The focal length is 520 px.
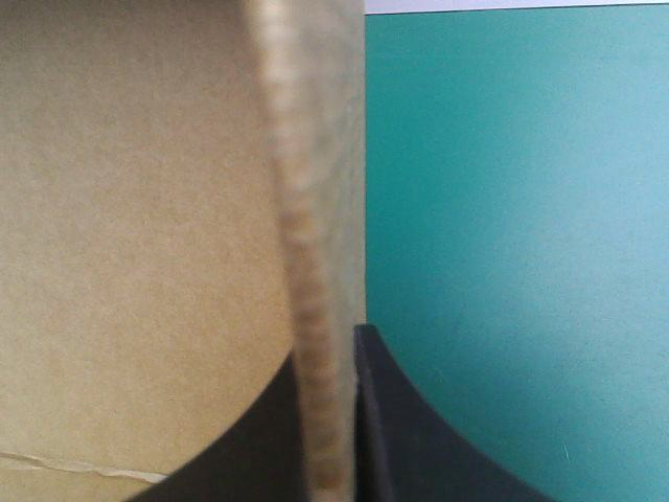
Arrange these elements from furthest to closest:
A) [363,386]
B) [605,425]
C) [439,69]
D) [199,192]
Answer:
[439,69], [605,425], [199,192], [363,386]

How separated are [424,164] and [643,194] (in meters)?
0.167

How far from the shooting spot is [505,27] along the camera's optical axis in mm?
466

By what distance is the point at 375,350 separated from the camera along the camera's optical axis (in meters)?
0.104

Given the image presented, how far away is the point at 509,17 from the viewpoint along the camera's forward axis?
468 mm

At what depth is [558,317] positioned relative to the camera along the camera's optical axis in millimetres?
373

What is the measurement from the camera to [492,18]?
18.72 inches

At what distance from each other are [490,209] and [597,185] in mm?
78

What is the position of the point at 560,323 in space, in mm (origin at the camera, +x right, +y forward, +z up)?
(162, 371, -69)

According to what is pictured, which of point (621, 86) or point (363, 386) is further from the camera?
point (621, 86)

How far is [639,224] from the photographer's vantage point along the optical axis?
1.207 feet

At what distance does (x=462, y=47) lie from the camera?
18.90 inches

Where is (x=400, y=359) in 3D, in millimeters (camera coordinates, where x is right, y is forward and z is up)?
(54, 416, -107)

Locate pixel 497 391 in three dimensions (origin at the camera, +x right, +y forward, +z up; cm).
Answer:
(11.8, 37.6, -11.9)

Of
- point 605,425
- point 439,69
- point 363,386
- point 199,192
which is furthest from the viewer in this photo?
point 439,69

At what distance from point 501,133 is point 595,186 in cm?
8.6

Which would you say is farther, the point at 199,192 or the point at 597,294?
the point at 597,294

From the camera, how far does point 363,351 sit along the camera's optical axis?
10.3cm

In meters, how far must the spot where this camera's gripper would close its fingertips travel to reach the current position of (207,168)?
0.092

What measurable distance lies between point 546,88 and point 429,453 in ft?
1.372

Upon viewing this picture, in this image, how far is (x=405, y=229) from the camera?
0.448 m

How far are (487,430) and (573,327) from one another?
9.5 cm

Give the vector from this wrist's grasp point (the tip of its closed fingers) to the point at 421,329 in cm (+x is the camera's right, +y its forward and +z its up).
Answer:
(7.0, 29.3, -5.1)

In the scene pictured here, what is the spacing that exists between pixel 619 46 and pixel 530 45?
6.8 cm

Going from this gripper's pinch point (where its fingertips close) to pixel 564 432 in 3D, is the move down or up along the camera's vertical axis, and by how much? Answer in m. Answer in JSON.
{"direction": "down", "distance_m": 0.105}

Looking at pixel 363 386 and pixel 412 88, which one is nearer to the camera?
pixel 363 386

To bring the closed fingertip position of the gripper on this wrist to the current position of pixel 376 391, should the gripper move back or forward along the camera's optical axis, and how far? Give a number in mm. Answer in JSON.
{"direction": "back", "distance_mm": 34}
